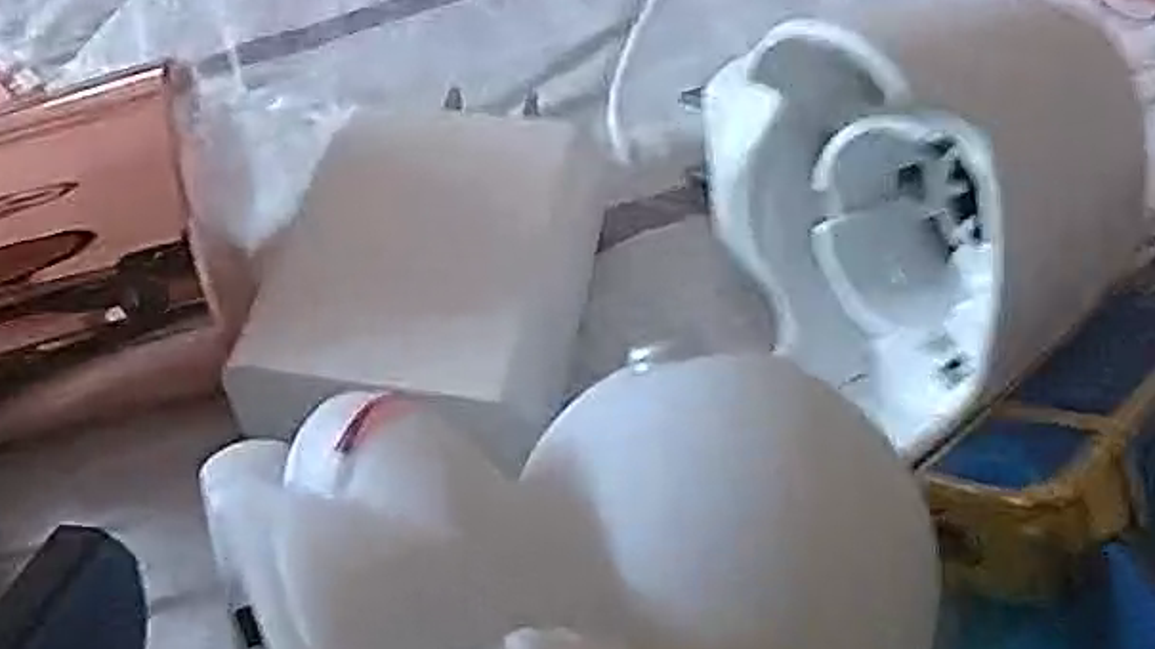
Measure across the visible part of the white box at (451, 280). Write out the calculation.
True size ≈ 4.3 cm
Edges: (255, 259), (589, 296)
Apparent size = √((589 − 255)² + (296 − 259)²) = 336 px
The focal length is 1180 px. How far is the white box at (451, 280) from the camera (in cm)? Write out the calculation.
Depth = focal length × true size / apparent size = 1180 × 4.3 / 336 = 15.1 cm
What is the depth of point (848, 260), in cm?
14.1
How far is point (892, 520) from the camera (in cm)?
9.9
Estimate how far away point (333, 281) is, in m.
0.142
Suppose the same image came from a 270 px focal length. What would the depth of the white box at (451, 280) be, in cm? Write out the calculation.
Depth = focal length × true size / apparent size = 270 × 4.3 / 336 = 3.5 cm
